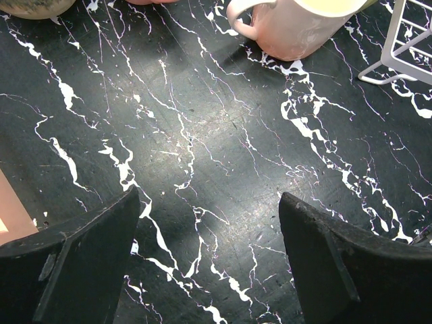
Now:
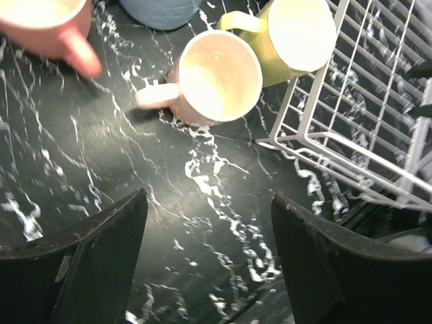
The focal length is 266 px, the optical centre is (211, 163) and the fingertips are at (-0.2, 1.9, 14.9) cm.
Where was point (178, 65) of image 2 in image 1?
out of view
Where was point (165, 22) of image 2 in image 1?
out of view
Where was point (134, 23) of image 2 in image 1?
out of view
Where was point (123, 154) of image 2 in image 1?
[213, 96]
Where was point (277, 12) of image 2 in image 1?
out of view
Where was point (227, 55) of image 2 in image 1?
out of view
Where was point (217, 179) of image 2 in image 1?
[318, 122]
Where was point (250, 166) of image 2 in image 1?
[356, 106]
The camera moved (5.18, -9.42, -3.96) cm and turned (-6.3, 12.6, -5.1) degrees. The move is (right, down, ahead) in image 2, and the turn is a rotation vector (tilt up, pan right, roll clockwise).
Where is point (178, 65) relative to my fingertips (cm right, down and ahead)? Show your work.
In image 1: out of view, so can't triangulate
Depth ≈ 24.4 cm
Right of the camera = (x - centre x) * depth / focal length = (178 - 211) * 24.4 / 266 = -3.0 cm
Down from the camera = (y - centre y) * depth / focal length = (65 - 163) * 24.4 / 266 = -9.0 cm
From the fingertips = (right, down, depth) - fingertips = (-3.0, -9.0, 24.4) - (-0.2, 1.9, 14.9) = (-2.8, -10.9, 9.5) cm
Would closing now pinch that exact spot? no
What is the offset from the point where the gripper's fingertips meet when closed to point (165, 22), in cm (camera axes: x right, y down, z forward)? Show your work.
In image 1: out of view, so can't triangulate
Depth ≈ 30.2 cm
Right of the camera ≈ -5.2 cm
Down from the camera ≈ -16.2 cm
From the fingertips = (right, down, depth) - fingertips = (-5.2, -16.2, 30.2) - (-0.2, 1.9, 14.9) = (-5.0, -18.1, 15.3) cm
Would closing now pinch that exact spot? no
